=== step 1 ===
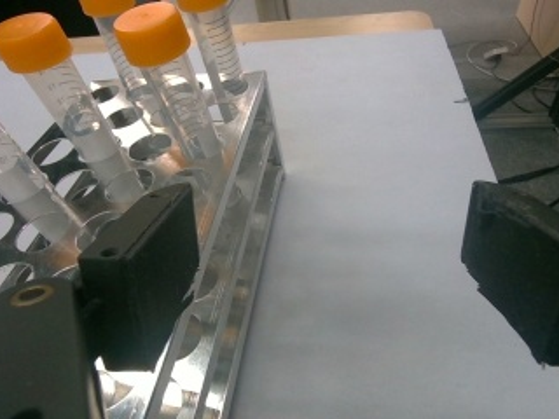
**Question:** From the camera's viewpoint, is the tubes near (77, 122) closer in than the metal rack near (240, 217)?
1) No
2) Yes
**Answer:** 2)

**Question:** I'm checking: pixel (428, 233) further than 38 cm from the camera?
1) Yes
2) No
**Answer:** 2)

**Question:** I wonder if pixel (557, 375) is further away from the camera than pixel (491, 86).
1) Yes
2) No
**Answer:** 2)

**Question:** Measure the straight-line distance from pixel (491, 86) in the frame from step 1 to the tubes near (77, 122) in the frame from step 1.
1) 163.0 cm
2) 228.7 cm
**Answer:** 1)

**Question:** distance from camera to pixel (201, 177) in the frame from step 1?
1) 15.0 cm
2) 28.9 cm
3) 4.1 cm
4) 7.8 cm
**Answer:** 1)

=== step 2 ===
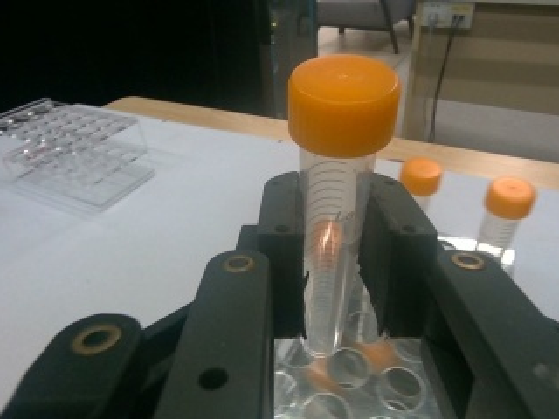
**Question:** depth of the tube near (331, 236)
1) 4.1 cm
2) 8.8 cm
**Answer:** 2)

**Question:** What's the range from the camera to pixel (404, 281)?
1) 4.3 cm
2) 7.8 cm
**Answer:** 2)

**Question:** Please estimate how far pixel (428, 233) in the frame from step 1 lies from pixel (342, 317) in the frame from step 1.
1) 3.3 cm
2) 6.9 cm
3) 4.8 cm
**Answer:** 2)

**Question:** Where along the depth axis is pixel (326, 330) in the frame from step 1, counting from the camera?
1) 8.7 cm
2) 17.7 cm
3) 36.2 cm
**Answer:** 2)

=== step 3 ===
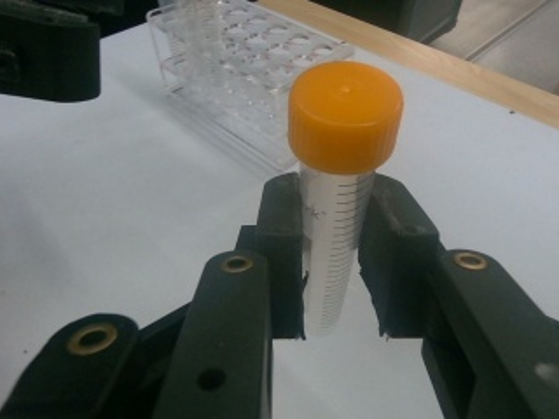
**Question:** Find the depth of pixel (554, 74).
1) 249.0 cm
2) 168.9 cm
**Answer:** 2)

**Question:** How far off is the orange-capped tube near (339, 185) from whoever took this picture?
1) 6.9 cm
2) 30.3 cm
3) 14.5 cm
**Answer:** 1)

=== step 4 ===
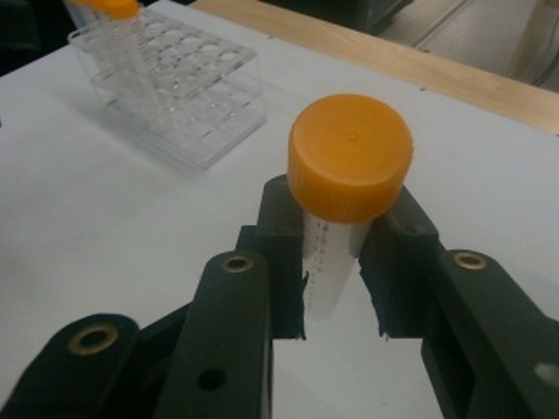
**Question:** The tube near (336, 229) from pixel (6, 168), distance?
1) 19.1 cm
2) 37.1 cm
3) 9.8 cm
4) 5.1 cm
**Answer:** 2)

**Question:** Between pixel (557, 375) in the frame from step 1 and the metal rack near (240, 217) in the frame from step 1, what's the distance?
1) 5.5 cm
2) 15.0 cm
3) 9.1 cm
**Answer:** 2)

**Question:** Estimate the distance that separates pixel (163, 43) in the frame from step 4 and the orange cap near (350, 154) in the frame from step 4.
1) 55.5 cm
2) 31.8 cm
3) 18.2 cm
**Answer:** 2)

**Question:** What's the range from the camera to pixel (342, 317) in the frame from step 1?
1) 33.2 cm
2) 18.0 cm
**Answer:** 2)

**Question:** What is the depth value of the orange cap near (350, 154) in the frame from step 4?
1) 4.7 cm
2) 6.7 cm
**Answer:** 2)

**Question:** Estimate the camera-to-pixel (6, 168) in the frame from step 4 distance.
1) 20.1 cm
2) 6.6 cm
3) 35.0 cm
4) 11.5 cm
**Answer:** 3)

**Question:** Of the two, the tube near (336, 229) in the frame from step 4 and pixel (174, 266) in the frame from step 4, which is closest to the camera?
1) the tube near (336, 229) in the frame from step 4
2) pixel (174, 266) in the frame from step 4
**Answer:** 1)

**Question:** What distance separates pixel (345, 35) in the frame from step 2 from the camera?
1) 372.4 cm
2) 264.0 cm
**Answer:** 1)

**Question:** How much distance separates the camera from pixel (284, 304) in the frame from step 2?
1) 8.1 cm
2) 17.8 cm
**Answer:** 1)

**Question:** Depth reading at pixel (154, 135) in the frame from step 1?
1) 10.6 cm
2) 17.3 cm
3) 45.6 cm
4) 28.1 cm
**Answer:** 2)

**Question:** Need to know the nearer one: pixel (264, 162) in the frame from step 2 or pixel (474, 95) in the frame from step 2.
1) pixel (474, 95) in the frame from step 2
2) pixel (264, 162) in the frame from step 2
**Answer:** 2)

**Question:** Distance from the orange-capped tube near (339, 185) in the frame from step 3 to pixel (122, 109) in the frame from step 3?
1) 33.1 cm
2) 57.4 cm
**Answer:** 1)

